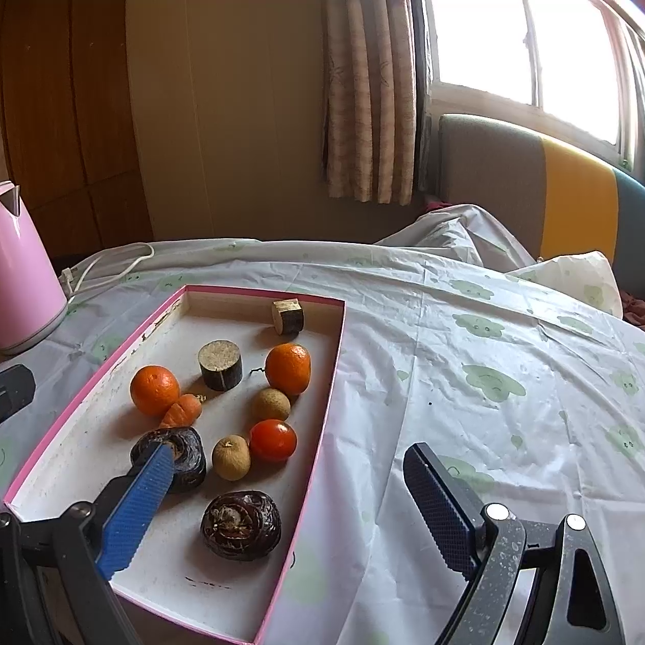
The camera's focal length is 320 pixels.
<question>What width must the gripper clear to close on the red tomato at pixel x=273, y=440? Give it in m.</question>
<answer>Somewhere near 0.030m.</answer>
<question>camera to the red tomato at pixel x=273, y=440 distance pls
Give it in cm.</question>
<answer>Estimated at 18.9cm.</answer>
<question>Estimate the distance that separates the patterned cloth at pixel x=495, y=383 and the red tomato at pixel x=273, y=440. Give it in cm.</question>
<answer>~21.1cm</answer>
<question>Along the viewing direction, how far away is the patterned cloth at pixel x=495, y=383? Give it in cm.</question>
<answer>The patterned cloth at pixel x=495, y=383 sits about 24.6cm away.</answer>
